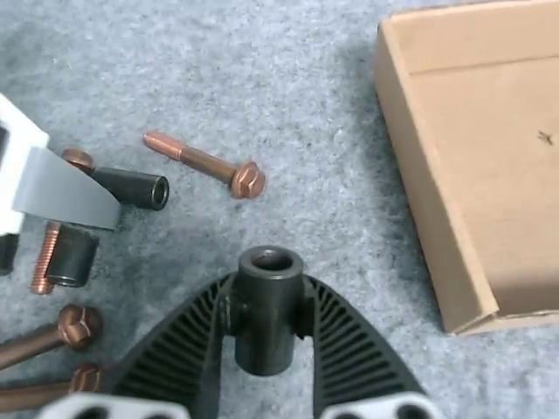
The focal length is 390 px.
(1) Which is farther from the spot the photo was taken from, the spot at (88,355) or the cardboard box @ (472,156)?
a: the cardboard box @ (472,156) b: the spot at (88,355)
Solution: a: the cardboard box @ (472,156)
(2) please estimate depth for the spot at (339,116)
a: 10.3 centimeters b: 22.4 centimeters c: 106.3 centimeters d: 48.8 centimeters
Solution: b: 22.4 centimeters
(3) The spot at (403,309) and the spot at (524,61): which of them is farther from the lens?
a: the spot at (524,61) b: the spot at (403,309)
Solution: a: the spot at (524,61)
(4) What's the straight distance from the cardboard box @ (472,156) over to the spot at (339,116)?
a: 7.4 centimeters b: 20.6 centimeters c: 34.4 centimeters d: 12.3 centimeters
Solution: a: 7.4 centimeters
(5) If you measured straight from the spot at (88,355) to the spot at (516,51) with a ruler, what would you get?
a: 27.3 centimeters b: 18.2 centimeters
Solution: a: 27.3 centimeters
(6) Estimate, in the real 3D scene, the distance from the spot at (491,284) to the spot at (524,61).
a: 28.5 centimeters b: 10.2 centimeters c: 20.2 centimeters d: 14.4 centimeters
Solution: d: 14.4 centimeters
(7) how far away is the spot at (516,51) from the camera in this shot
a: 5.6 centimeters b: 2.8 centimeters c: 11.3 centimeters d: 22.9 centimeters
Solution: d: 22.9 centimeters
(8) Guess how far the spot at (491,284) is from the lens.
a: 8.4 centimeters b: 17.5 centimeters
Solution: b: 17.5 centimeters
